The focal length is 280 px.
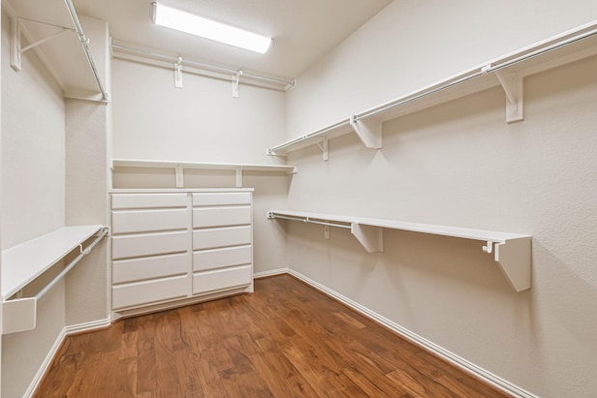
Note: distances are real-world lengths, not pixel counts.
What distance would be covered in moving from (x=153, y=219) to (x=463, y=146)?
262 cm

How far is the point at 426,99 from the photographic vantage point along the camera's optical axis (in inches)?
71.2

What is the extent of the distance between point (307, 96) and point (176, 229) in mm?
2127

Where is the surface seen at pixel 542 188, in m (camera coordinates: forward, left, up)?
(1.37, -1.21, 0.05)

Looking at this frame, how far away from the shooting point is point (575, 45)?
1.16 meters

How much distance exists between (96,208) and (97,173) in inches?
11.6

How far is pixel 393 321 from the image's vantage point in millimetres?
2198

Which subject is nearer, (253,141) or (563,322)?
(563,322)

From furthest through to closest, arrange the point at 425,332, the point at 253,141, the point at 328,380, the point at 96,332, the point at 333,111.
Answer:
the point at 253,141 > the point at 333,111 > the point at 96,332 > the point at 425,332 > the point at 328,380

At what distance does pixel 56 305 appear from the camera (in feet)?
6.75

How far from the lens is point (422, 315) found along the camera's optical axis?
1971 mm

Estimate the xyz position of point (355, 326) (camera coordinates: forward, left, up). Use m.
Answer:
(2.27, -0.47, -1.05)

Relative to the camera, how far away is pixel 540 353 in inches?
54.3

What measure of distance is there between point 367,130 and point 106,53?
2321mm

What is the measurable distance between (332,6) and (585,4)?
1.61m

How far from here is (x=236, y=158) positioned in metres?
3.51

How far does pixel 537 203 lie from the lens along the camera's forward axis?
138 cm

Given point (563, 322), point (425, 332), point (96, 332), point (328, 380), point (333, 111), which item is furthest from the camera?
point (333, 111)

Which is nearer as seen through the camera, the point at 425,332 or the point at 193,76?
the point at 425,332

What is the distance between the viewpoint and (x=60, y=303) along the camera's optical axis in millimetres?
2149

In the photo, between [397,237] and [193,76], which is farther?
[193,76]

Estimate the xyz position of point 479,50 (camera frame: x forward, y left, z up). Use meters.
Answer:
(1.63, -1.07, 0.88)

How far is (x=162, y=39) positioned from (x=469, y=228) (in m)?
3.12
